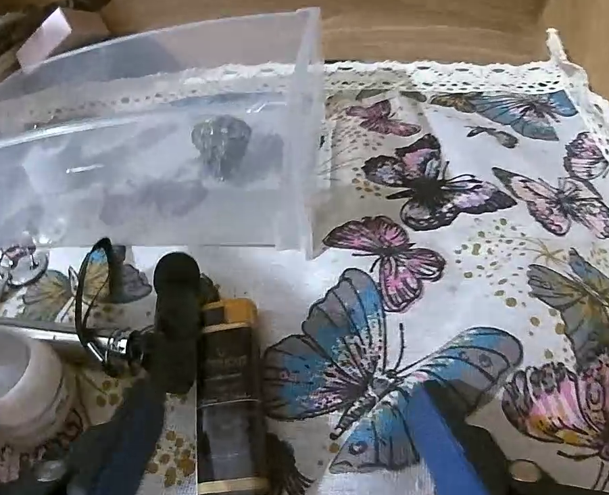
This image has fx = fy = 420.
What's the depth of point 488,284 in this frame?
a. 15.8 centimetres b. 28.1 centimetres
a. 15.8 centimetres
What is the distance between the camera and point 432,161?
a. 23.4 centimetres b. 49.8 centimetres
a. 23.4 centimetres
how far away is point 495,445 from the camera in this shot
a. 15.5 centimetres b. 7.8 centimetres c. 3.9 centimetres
b. 7.8 centimetres
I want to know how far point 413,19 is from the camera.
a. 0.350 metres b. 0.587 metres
a. 0.350 metres
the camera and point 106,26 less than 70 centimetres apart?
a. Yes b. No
a. Yes
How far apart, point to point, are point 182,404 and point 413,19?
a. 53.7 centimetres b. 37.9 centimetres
b. 37.9 centimetres
